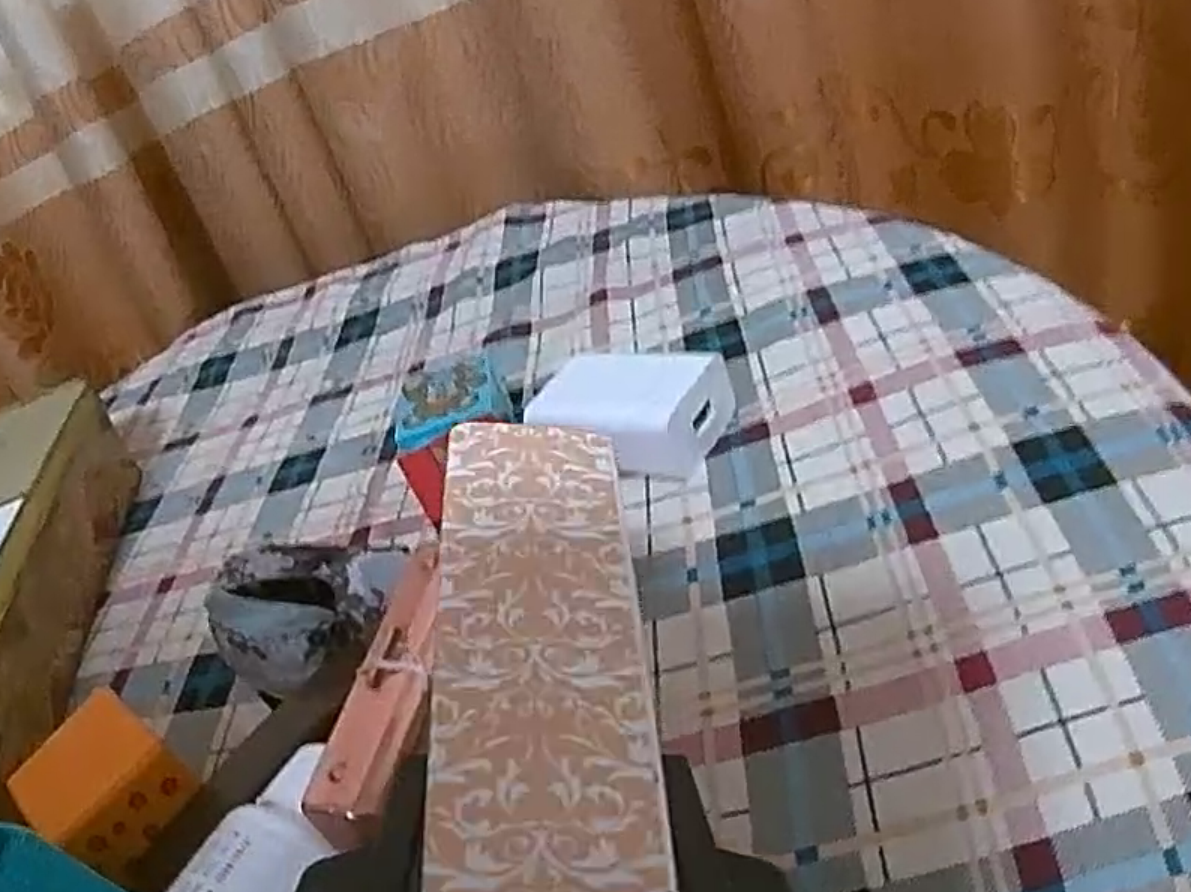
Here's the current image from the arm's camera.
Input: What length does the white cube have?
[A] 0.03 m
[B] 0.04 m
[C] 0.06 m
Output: [C]
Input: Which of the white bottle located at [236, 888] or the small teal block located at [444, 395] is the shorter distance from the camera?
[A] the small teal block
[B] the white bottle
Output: [B]
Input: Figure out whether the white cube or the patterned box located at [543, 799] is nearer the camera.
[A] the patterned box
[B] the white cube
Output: [A]
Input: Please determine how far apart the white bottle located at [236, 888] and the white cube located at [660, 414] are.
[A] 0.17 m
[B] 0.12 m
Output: [A]
